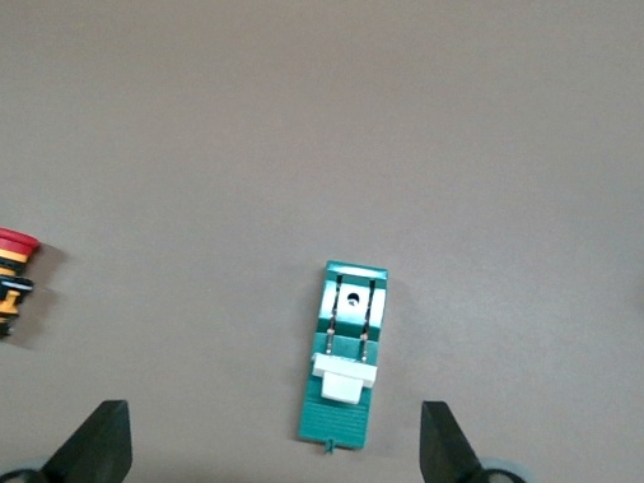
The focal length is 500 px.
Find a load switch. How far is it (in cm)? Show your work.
Location: (344, 352)
Edge pixels: (329, 450), (359, 265)
Span in the image = sqrt((359 - 329)^2 + (450 - 265)^2) = 187 px
Physical span ≈ 12.0 cm
Distance from the camera = focal length * physical span / span in the image = 500 * 12.0 / 187 = 32.1 cm
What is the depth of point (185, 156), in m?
0.395
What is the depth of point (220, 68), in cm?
41.6
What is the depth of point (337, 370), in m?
0.295
